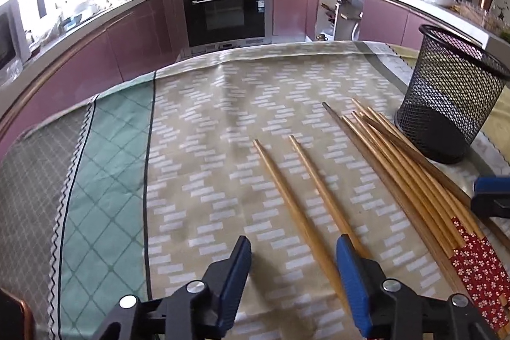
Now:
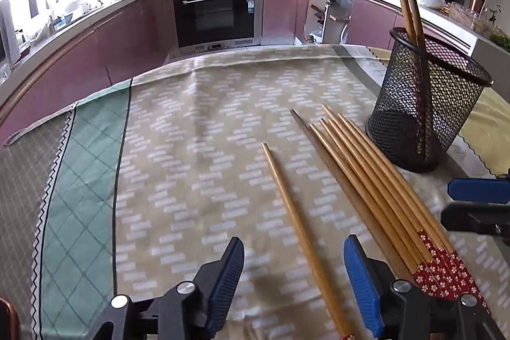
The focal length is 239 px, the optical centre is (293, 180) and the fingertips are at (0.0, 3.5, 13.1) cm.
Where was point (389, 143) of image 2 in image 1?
[418, 135]
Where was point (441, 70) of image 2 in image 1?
[467, 66]
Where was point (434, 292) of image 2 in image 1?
[469, 275]
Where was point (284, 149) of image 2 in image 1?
[320, 139]
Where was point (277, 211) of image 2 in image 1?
[319, 199]
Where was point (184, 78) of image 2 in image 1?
[210, 71]
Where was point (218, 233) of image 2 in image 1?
[260, 221]
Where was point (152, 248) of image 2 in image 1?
[190, 238]
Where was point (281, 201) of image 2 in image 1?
[317, 191]
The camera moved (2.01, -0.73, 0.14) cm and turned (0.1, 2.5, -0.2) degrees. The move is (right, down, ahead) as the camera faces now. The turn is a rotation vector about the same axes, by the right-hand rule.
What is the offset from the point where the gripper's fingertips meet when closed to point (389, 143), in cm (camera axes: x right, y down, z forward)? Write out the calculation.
Same point in image 1: (418, 135)
Lens distortion: too large to triangulate
Estimated depth ≈ 18.2 cm
Right of the camera ≈ 7.8 cm
Down from the camera ≈ -3.1 cm
From the fingertips = (right, down, depth) - fingertips = (7.8, -3.1, 18.2) - (0.0, 3.5, 13.1) = (7.8, -6.6, 5.1) cm
Between the fingers? no
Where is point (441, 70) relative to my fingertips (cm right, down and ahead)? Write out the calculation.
Same point in image 1: (467, 66)
Lens distortion: too large to triangulate
Estimated depth ≈ 11.6 cm
Right of the camera ≈ 9.2 cm
Down from the camera ≈ -6.9 cm
From the fingertips = (right, down, depth) - fingertips = (9.2, -6.9, 11.6) - (0.0, 3.5, 13.1) = (9.2, -10.4, -1.5) cm
Between the fingers? no
